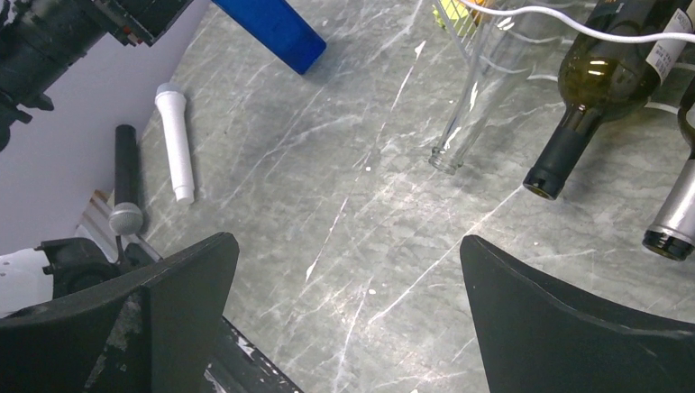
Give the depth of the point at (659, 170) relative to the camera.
roughly 31.4 centimeters

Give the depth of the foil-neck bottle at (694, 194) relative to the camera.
roughly 25.8 centimeters

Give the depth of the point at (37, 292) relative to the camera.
roughly 46.7 centimeters

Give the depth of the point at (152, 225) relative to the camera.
roughly 66.3 centimeters

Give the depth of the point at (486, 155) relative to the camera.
roughly 39.6 centimeters

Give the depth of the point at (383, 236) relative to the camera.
roughly 43.3 centimeters

